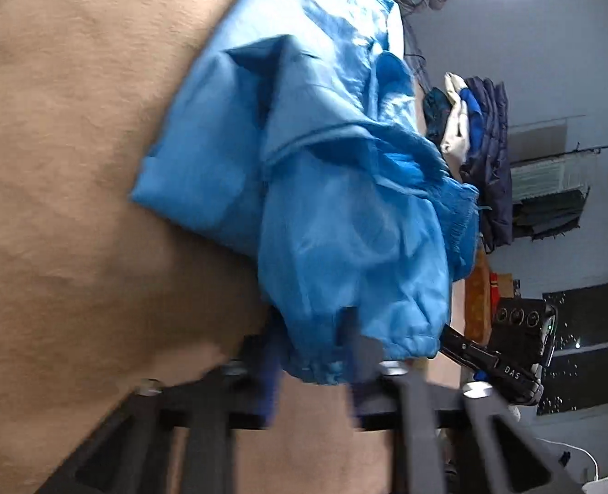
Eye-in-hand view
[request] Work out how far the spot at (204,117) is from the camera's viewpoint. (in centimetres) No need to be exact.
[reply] 10 cm.
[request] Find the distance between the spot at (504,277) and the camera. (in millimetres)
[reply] 1839 mm.
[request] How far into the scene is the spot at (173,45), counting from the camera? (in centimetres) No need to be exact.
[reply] 10 cm.
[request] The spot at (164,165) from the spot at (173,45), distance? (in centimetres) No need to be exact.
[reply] 7 cm.
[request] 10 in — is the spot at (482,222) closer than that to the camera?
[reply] No.
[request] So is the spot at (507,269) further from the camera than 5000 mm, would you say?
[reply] No.
